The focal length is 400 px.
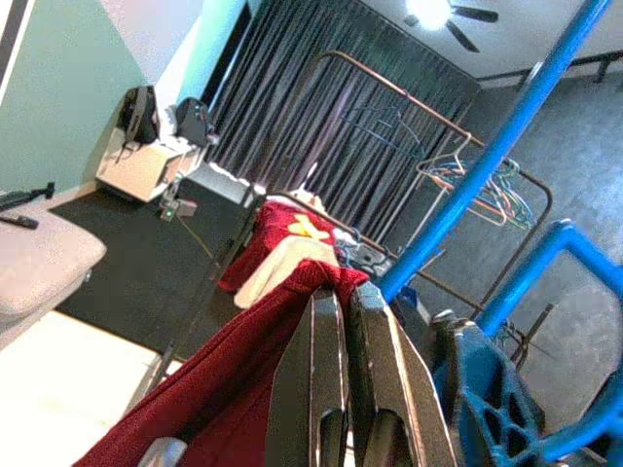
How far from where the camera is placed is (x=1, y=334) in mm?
996

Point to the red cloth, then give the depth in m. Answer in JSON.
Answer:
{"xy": [244, 390], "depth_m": 0.104}

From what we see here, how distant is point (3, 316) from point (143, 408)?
112.1 cm

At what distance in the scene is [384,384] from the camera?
0.225 feet

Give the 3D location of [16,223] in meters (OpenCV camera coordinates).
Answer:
(-0.902, -0.028, 1.190)

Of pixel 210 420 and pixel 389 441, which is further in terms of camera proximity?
pixel 210 420

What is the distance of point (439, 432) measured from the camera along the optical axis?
0.205ft

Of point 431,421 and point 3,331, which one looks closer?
point 431,421

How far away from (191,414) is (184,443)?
1.8 cm

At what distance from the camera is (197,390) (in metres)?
0.103

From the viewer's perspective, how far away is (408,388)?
0.225 feet

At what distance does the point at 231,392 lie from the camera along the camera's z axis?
0.104 m

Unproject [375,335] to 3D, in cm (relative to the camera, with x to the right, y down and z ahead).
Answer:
(1.2, 2.1, 7.9)

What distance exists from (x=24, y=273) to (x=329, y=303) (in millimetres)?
1224

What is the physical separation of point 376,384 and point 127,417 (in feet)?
0.271

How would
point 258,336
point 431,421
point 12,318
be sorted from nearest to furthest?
point 431,421 < point 258,336 < point 12,318

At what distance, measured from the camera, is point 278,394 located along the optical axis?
0.073 m

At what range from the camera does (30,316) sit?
3.597ft
